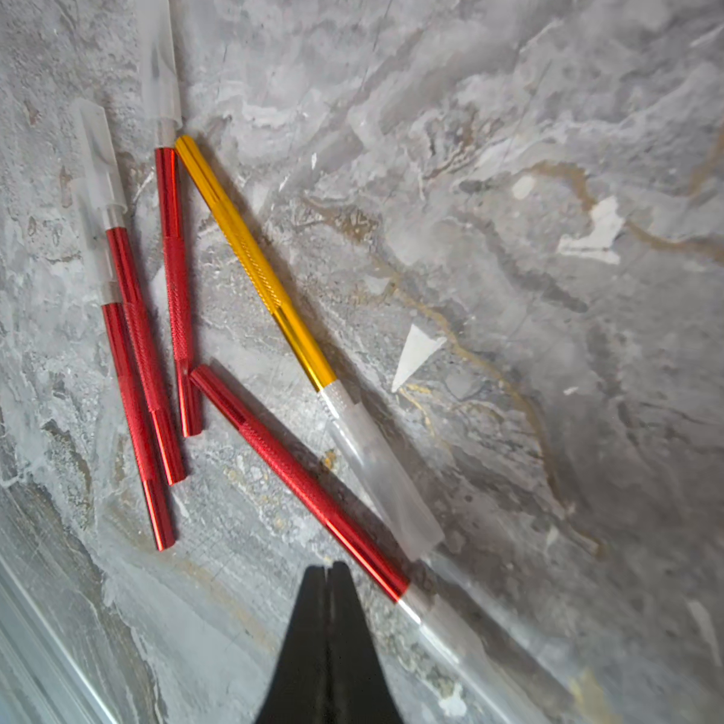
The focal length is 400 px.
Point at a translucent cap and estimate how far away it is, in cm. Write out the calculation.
Pixel: (101, 167)
Edge pixels: (85, 99), (109, 206)
Span in the image = sqrt((109 - 85)^2 + (206 - 99)^2) = 110 px
Physical span ≈ 4.3 cm
Distance = focal length * physical span / span in the image = 400 * 4.3 / 110 = 15.6 cm
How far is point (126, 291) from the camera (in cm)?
15.7
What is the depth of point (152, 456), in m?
0.161
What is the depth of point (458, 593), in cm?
11.4
